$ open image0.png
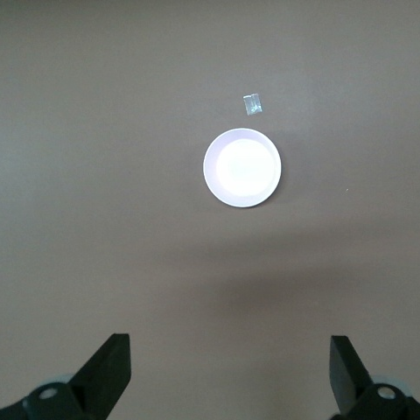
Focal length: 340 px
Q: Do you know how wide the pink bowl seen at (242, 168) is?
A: 12.2cm
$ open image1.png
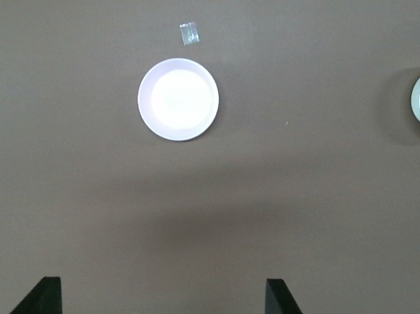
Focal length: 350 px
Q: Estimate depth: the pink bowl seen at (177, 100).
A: 54.3cm
